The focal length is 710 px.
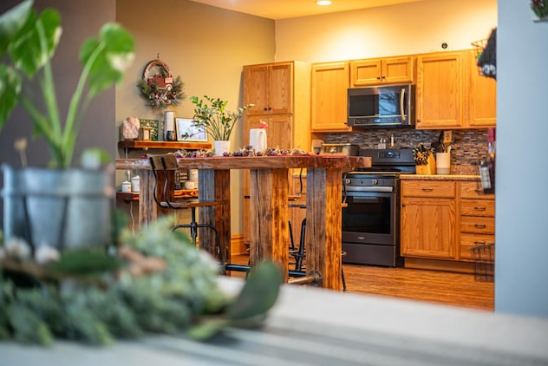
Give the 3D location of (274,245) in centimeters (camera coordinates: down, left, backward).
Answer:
(38, 0, -433)

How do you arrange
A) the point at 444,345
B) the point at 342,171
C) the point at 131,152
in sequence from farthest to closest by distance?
1. the point at 131,152
2. the point at 342,171
3. the point at 444,345

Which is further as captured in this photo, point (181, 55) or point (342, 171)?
point (181, 55)

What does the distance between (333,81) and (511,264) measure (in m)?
5.05

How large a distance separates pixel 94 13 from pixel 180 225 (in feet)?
6.57

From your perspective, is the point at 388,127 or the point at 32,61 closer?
the point at 32,61

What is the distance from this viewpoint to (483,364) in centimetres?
78

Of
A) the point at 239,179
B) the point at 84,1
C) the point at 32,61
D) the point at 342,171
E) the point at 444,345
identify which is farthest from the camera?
the point at 239,179

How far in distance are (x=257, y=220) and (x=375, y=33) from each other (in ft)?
13.1

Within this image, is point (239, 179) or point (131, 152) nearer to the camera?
point (131, 152)

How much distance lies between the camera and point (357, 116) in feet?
24.2

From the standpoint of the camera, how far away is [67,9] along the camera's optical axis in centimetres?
285

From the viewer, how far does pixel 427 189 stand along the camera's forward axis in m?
6.83

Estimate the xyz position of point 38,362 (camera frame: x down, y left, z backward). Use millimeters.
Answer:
(198, 260, -785)

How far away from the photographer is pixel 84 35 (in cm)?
293

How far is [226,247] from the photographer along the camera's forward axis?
508 cm

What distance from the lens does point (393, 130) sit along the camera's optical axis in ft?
25.0

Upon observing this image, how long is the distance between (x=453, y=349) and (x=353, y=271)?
19.3ft

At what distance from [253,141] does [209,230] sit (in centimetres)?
82

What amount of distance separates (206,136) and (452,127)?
2540 mm

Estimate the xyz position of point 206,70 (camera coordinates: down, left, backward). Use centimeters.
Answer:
(-121, 73, -768)

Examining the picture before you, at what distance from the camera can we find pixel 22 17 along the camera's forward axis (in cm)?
98

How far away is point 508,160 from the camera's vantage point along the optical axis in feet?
9.33
